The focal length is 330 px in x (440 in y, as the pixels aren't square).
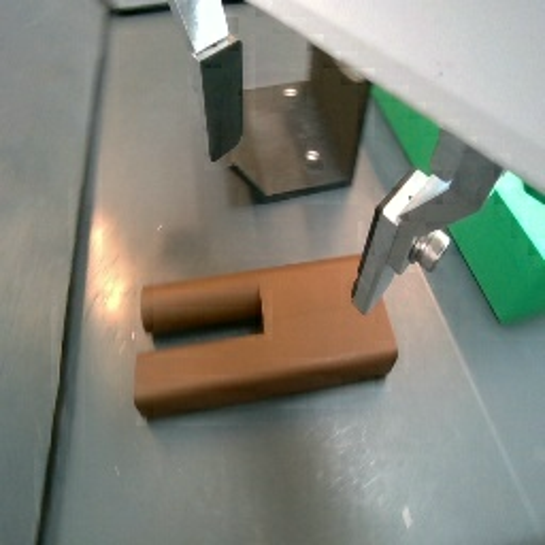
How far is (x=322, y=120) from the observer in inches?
12.48

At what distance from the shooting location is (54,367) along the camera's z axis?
0.199m

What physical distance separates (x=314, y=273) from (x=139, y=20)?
38.0 centimetres

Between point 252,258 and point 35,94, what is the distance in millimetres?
216

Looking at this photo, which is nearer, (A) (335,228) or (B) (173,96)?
(A) (335,228)

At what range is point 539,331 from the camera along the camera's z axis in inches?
8.83

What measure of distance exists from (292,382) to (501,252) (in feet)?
0.502

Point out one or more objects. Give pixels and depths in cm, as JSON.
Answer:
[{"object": "peg", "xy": [324, 320], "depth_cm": 20.1}]

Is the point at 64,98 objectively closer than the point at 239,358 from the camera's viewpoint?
No

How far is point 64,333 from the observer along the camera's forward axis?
0.733 feet

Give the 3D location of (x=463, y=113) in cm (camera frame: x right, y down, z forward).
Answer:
(3.6, -2.2, 6.0)

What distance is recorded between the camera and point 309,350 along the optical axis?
0.192m

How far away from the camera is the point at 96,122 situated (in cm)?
33.0

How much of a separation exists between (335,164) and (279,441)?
7.17 inches

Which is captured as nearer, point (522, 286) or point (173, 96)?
point (522, 286)

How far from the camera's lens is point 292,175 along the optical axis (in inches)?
11.19

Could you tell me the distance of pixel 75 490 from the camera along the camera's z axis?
0.180 meters

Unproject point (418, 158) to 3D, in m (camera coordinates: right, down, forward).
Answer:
(0.133, -0.076, 0.290)
